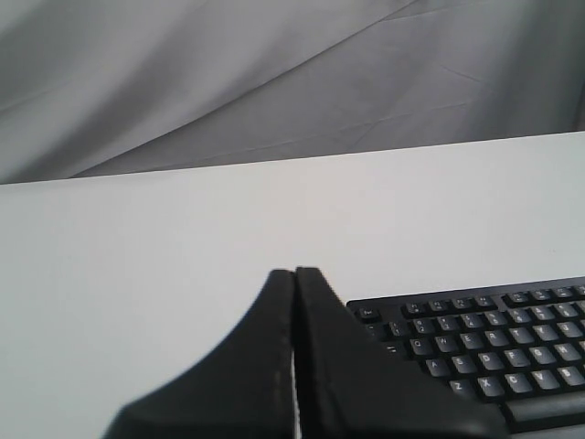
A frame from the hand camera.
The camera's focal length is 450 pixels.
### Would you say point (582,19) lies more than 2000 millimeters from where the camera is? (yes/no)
no

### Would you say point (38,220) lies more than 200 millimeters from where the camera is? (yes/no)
yes

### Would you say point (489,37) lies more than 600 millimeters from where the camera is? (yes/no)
yes

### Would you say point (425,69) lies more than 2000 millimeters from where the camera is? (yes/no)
no

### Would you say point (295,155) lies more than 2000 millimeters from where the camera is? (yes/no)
no

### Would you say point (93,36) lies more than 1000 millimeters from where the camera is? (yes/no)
no

